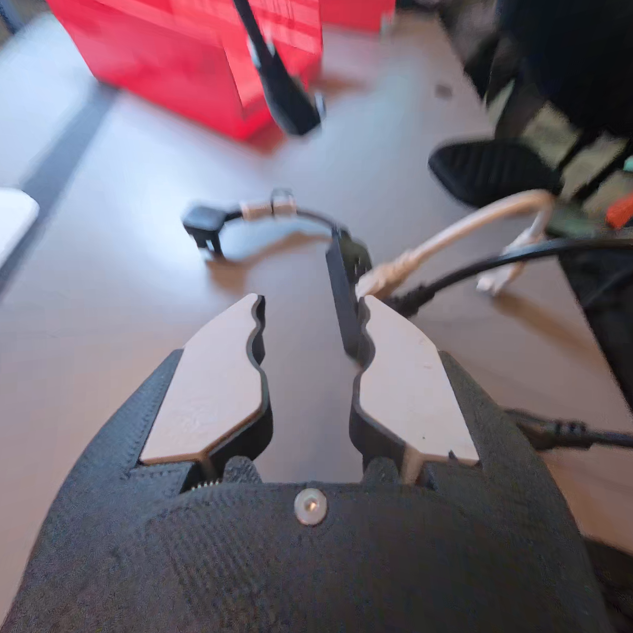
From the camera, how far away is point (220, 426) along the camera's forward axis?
0.221 feet

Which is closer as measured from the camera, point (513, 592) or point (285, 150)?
point (513, 592)

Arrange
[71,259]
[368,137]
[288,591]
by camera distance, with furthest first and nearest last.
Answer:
[368,137] > [71,259] > [288,591]

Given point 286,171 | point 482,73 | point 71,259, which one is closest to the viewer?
point 71,259

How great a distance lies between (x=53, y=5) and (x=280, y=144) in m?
0.312

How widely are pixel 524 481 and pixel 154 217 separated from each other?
351 millimetres

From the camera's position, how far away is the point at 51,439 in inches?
7.54

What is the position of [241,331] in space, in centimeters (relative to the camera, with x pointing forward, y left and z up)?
(9.9, 2.7, -0.5)

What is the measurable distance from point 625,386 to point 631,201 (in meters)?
1.912

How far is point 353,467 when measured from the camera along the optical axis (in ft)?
0.678

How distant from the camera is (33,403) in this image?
7.88 inches

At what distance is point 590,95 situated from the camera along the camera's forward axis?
33.4cm

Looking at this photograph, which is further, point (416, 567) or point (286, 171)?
point (286, 171)

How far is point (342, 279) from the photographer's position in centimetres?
25.5

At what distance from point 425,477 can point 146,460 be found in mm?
61

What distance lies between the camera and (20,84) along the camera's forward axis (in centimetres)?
37.4

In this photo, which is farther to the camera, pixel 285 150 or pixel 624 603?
pixel 285 150

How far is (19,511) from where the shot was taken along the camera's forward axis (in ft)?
0.562

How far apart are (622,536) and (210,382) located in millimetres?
317

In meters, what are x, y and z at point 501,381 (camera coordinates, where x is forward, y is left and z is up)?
(0.253, -0.167, -0.059)

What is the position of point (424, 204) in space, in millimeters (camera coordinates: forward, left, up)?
(355, -137, 143)

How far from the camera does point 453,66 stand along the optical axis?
559mm

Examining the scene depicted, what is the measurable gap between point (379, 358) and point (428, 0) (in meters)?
1.018
